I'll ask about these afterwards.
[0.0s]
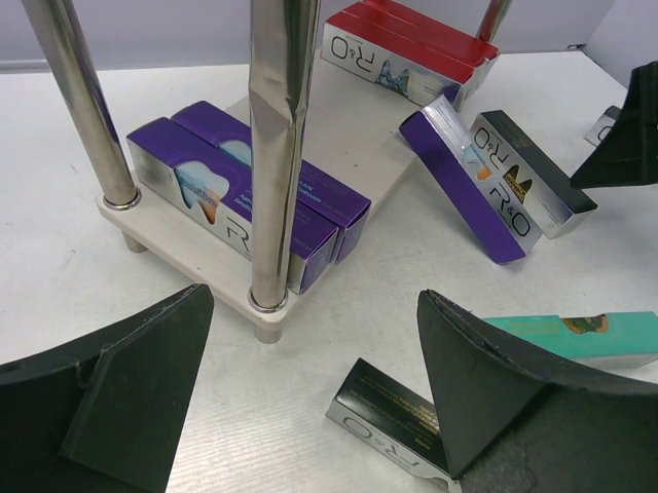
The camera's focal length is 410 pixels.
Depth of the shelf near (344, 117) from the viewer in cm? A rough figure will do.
~46 centimeters
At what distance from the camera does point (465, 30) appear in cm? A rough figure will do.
~72 centimeters
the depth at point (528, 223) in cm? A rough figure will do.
~43 centimeters
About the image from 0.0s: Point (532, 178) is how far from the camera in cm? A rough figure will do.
~48 centimeters
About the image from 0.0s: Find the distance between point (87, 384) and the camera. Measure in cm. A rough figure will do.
~7 centimeters
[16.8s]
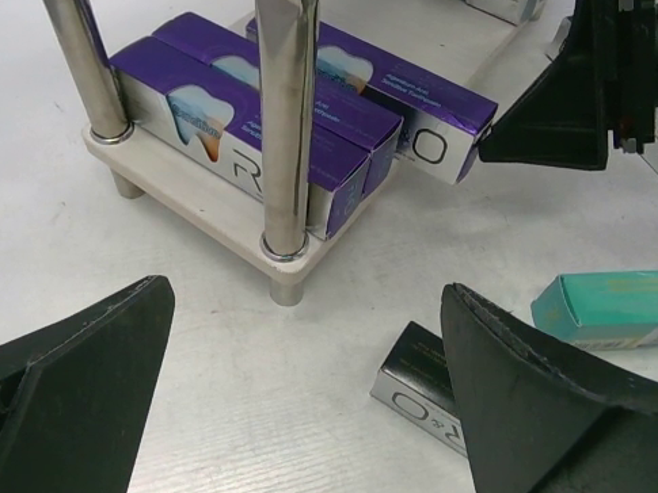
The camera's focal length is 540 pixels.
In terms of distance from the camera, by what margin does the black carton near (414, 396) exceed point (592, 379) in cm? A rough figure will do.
~23 centimeters
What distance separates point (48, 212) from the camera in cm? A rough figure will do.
~41 centimeters
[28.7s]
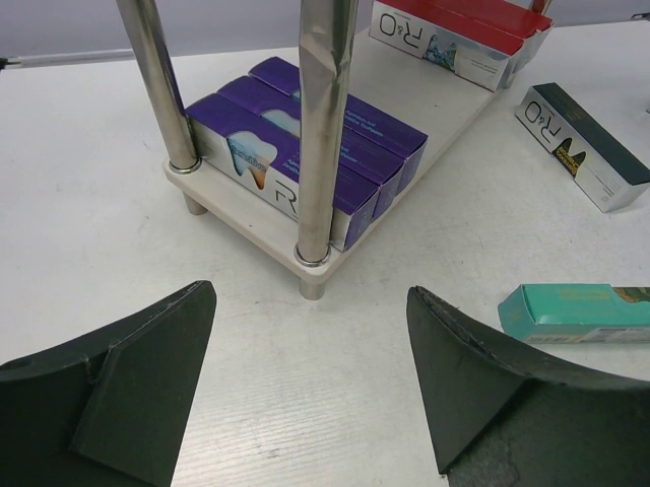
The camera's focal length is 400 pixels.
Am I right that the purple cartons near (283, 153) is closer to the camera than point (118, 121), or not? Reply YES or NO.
YES
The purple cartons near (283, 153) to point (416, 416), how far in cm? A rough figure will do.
~24 centimeters
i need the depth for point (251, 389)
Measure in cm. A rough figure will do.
~33 centimeters
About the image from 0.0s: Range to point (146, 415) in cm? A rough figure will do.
~10 centimeters
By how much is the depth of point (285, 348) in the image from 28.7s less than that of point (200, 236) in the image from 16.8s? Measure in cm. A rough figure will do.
6 centimeters
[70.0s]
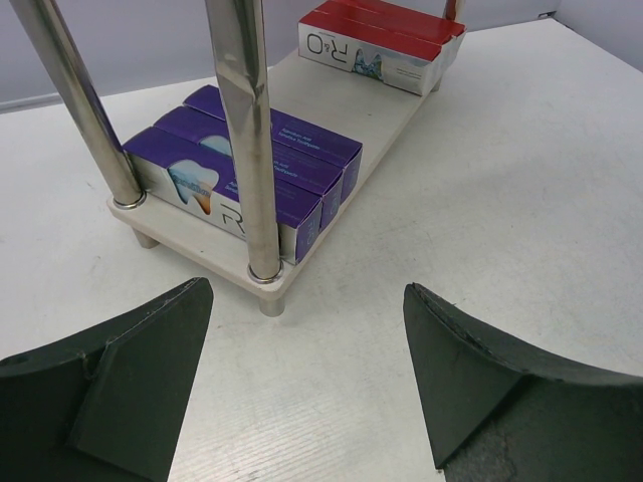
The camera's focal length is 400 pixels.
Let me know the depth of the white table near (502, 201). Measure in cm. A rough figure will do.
~48 centimeters
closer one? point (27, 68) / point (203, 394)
point (203, 394)
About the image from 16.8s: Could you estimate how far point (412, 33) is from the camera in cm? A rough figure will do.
~46 centimeters
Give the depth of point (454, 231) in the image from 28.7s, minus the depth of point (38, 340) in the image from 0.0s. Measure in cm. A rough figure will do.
11 centimeters
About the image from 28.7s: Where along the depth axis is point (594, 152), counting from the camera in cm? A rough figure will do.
~45 centimeters
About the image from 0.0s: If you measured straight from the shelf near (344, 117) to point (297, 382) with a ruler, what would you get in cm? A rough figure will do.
~29 centimeters
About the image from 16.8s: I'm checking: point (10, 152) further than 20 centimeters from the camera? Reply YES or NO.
YES
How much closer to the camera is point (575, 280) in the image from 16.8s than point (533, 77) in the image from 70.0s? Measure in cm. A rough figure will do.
31 centimeters
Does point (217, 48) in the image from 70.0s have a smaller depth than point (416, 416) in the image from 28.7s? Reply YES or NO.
YES
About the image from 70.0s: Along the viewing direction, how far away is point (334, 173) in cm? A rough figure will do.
~34 centimeters
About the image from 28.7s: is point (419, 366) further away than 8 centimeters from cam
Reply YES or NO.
YES
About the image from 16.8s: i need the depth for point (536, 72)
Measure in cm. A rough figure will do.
~55 centimeters
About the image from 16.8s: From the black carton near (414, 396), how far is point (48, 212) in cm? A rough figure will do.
~31 centimeters
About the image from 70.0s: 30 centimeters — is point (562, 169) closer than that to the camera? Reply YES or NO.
NO
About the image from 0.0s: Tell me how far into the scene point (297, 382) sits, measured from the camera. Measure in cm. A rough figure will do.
~34 centimeters
